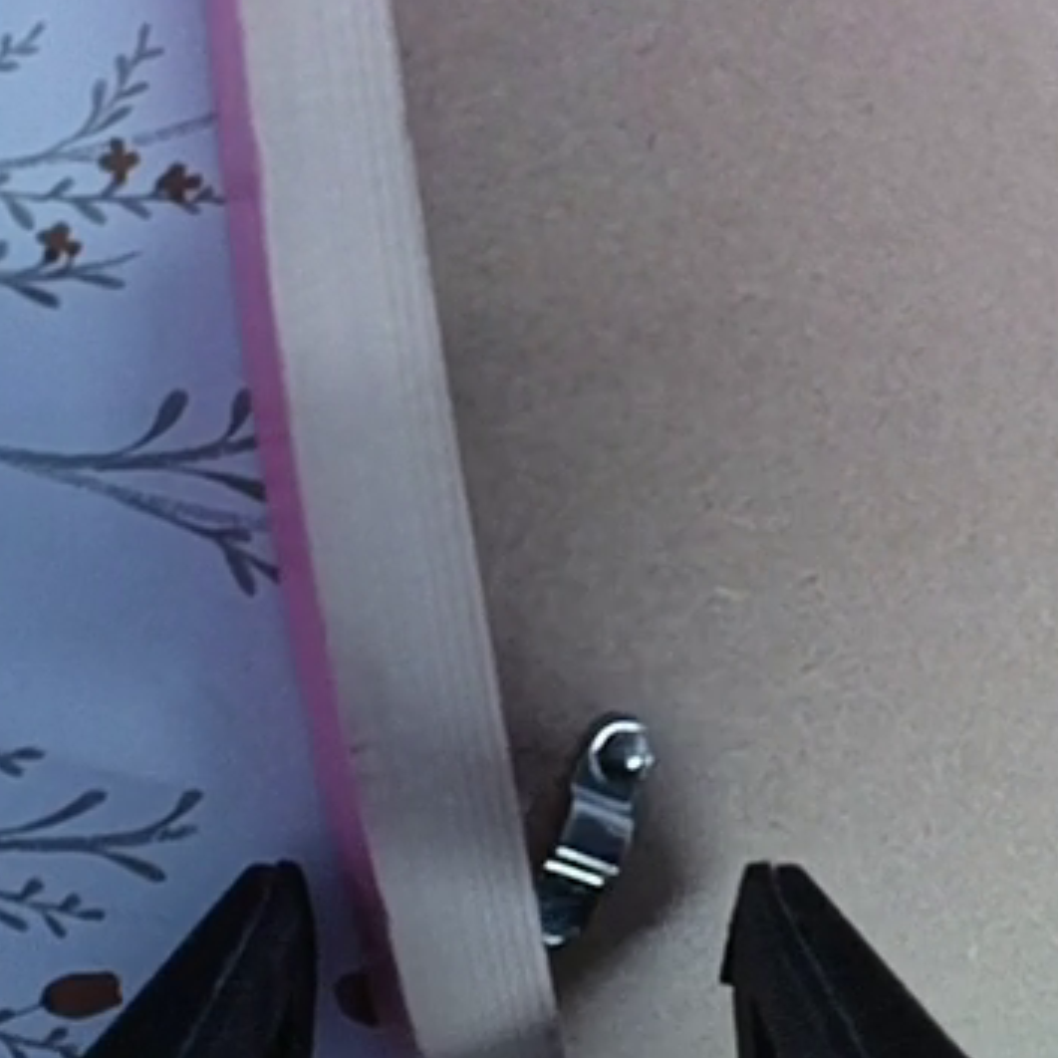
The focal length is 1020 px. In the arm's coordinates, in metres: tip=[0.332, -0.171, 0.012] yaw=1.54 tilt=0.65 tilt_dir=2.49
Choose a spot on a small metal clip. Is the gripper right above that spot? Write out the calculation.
Small metal clip: at (578, 874)
Going straight down, the gripper lands at: (510, 902)
Error right in the image ≈ 0.012 m
Error up in the image ≈ -0.002 m
Image right, in the arm's axes = (cos(yaw), sin(yaw)) = (cos(1.54), sin(1.54)) = (0.031, 1.000)
Image up, in the arm's axes = (-sin(yaw), cos(yaw)) = (-1.000, 0.031)
Move = error right · image right + error up · image up = 0.012 · (0.031, 1.000) + (-0.002) · (-1.000, 0.031) = (0.002, 0.012) m
Target = tip + move = (0.332, -0.171) + (0.002, 0.012) = (0.334, -0.159) m
Length of the move = √(0.002² + 0.012²) = 0.012 m
Lined up (within 0.02 m)? 0.012 < 0.02, so yes
